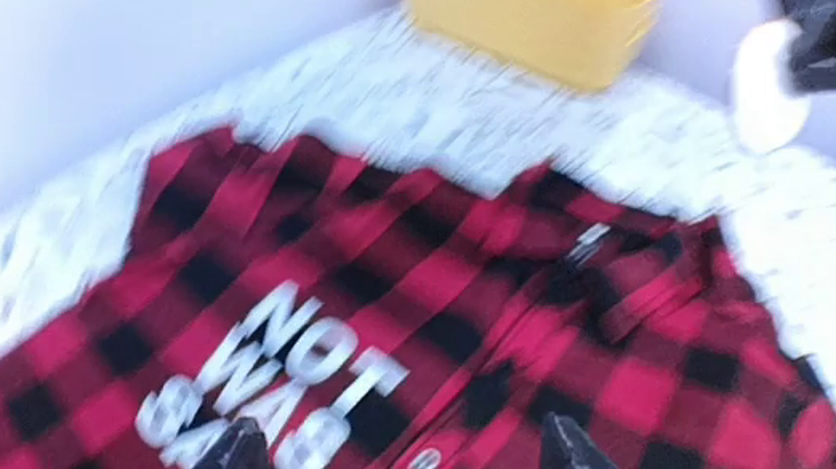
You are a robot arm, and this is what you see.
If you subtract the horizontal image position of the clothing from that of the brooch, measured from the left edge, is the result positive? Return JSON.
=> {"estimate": "yes"}
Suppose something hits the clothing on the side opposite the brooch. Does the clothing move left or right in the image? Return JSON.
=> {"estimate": "right"}
